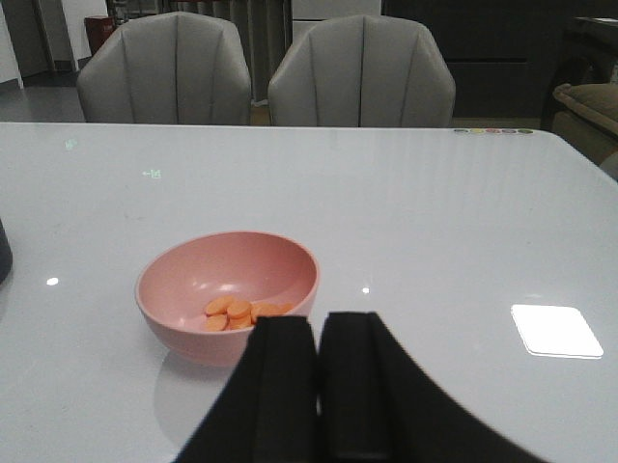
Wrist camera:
[request] Which is the closer one to the gripper tips, the bowl seen at [227, 289] or the ham seen at [241, 313]? Tell me briefly.
[reply] closer: the ham
